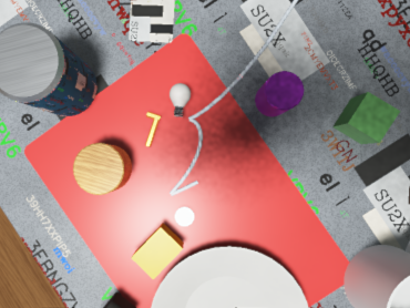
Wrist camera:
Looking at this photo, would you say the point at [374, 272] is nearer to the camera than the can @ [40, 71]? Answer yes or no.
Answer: No.
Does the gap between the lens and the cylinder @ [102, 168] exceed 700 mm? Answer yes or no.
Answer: No.
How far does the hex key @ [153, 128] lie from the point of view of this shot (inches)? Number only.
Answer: 15.6
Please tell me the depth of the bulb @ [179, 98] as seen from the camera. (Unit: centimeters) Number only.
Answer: 38.2
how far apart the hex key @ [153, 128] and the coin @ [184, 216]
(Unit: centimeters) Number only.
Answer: 11.6
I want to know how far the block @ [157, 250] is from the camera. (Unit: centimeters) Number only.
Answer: 37.3
